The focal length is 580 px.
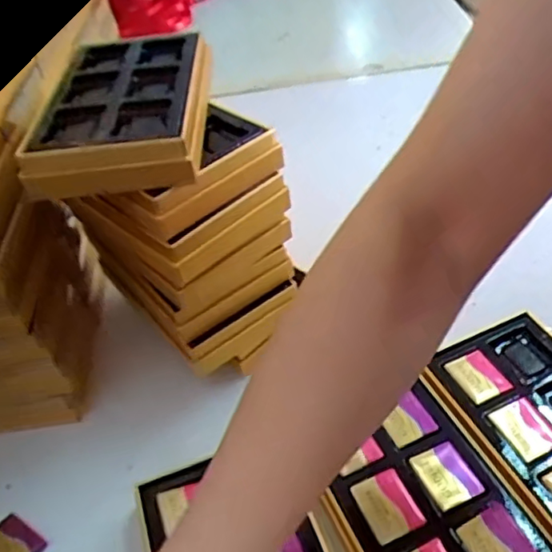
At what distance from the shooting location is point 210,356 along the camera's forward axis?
17.25 inches

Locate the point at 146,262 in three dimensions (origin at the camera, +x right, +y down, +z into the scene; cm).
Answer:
(-9.0, -1.0, 40.7)

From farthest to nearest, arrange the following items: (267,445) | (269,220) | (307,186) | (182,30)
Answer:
(182,30)
(307,186)
(269,220)
(267,445)

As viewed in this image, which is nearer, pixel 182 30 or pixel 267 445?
pixel 267 445

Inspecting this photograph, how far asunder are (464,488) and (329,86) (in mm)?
624

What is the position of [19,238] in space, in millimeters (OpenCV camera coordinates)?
(-196, -29, 448)

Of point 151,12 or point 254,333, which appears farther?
point 151,12

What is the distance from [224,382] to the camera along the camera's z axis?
46.4 centimetres

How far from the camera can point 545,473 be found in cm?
36.3

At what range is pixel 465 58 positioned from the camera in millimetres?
256

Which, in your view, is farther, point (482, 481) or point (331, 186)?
point (331, 186)

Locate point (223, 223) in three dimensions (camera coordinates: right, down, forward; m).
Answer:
(-0.034, -0.034, 0.384)

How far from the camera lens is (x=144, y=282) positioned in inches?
17.22

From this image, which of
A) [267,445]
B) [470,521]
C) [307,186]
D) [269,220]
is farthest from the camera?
[307,186]

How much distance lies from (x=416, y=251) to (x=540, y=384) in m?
0.217

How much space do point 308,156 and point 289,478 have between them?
74.3cm

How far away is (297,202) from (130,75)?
2.017 feet

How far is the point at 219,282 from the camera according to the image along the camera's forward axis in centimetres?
41.4

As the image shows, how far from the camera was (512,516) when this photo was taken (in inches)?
13.50

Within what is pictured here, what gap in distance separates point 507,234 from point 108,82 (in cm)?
28.9

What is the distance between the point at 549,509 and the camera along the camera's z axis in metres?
0.344

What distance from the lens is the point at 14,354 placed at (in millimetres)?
411

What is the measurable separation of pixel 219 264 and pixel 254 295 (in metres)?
0.055
